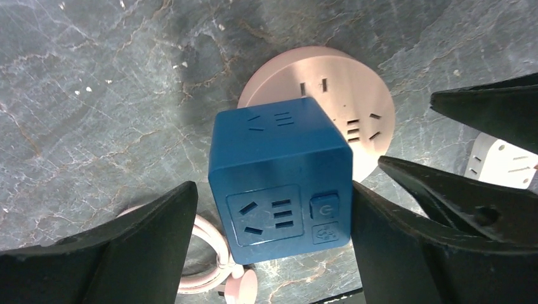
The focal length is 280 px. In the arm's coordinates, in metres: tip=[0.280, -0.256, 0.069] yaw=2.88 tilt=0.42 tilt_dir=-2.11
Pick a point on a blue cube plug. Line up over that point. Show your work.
Blue cube plug: pixel (281, 156)
Spot straight below the gripper: (269, 187)
Gap right in the picture ≈ 0.001 m
Gap up in the picture ≈ 0.035 m
Picture right, in the arm's axes = (cos(yaw), sin(yaw)) = (cos(2.88), sin(2.88)) = (-0.966, 0.259)
Picture up, in the arm's axes = (-sin(yaw), cos(yaw)) = (-0.259, -0.966)
Move = gap right · picture right + gap up · picture up = 0.001 · (-0.966, 0.259) + 0.035 · (-0.259, -0.966) = (-0.010, -0.034) m
New position = tip + move = (0.280, -0.256) + (-0.010, -0.034) = (0.270, -0.290) m
Distance to move = √((-0.010)² + (-0.034)²) = 0.035 m
Lined up before the move (within 0.02 m)? 0.035 ≥ 0.02, so no
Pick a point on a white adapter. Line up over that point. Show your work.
White adapter: pixel (314, 72)
Spot straight below the gripper: (269, 187)
Gap right in the picture ≈ 0.028 m
Gap up in the picture ≈ 0.056 m
Picture right, in the arm's axes = (cos(yaw), sin(yaw)) = (cos(2.88), sin(2.88)) = (-0.966, 0.259)
Picture up, in the arm's axes = (-sin(yaw), cos(yaw)) = (-0.259, -0.966)
Move = gap right · picture right + gap up · picture up = 0.028 · (-0.966, 0.259) + 0.056 · (-0.259, -0.966) = (-0.042, -0.047) m
New position = tip + move = (0.280, -0.256) + (-0.042, -0.047) = (0.238, -0.303) m
Distance to move = √((-0.042)² + (-0.047)²) = 0.063 m
Lined up before the move (within 0.02 m)? 0.063 ≥ 0.02, so no
